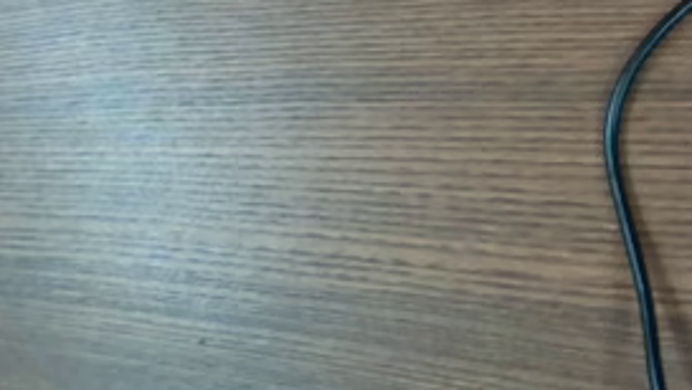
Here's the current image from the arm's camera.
1. What distance is the spot at 302,155 from the camera at? (in cm) Digits only.
24.7
2. What is the distance between the camera and the spot at 19,279? (in cm) Digits only.
28.1
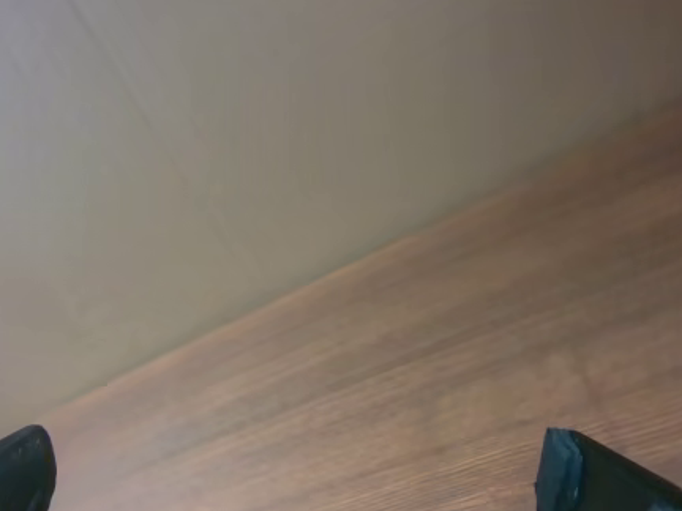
3. What distance is the spot at 655,442 from the camera at? (in cm) Digits only.
27.2
4. What is the distance between the camera and the spot at 346,122? (in cm) Digits only.
58.2
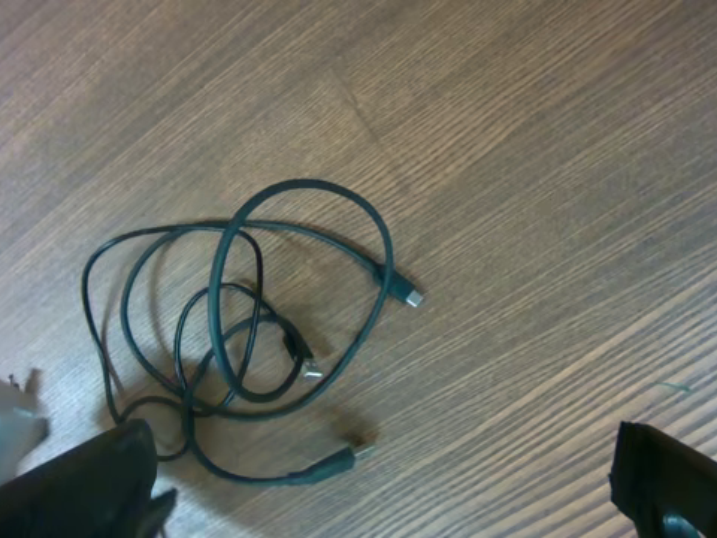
5. What distance is the spot at 105,209 from the camera at? (in cm) Digits only.
33.3
6. What is the distance between the camera and the spot at 534,289? (in cm) Digits only.
25.6
